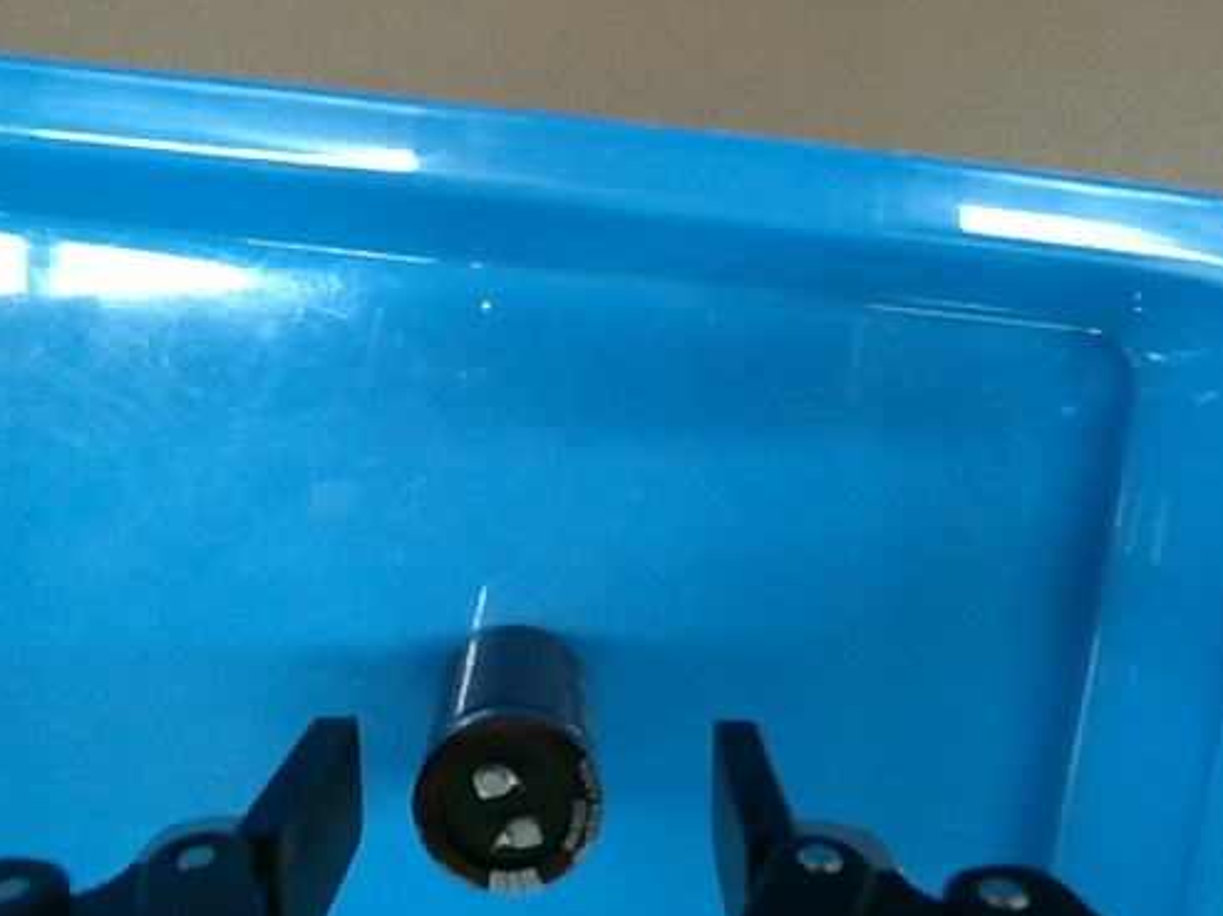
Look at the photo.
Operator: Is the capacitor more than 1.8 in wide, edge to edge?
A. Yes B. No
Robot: B.
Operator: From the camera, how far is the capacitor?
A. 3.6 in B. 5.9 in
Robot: B.
